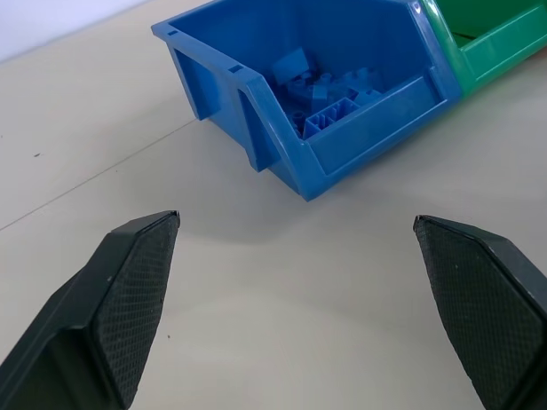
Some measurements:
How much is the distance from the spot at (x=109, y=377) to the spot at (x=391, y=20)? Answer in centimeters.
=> 22.9 cm
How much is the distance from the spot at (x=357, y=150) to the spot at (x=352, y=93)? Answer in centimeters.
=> 7.0 cm
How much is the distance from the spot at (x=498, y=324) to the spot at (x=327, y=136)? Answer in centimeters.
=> 12.9 cm
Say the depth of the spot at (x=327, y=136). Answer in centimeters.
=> 18.1 cm
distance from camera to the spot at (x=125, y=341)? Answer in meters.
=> 0.067 m
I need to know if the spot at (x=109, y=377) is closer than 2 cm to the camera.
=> No
